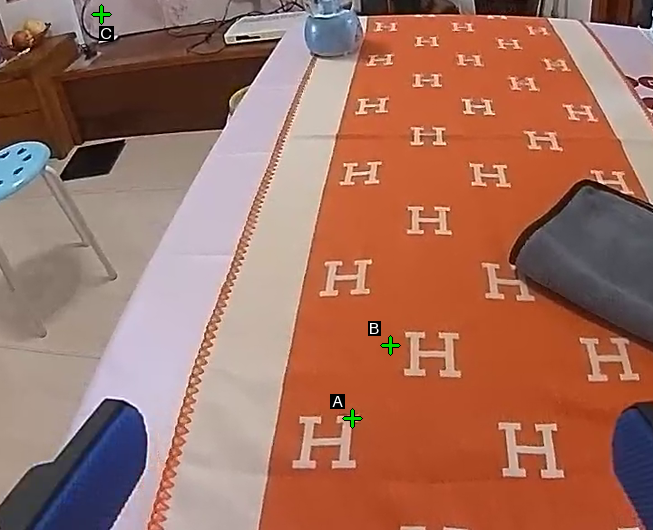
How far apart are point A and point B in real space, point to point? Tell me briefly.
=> ~0.08 metres
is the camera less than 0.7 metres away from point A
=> Yes.
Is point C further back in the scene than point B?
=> Yes.
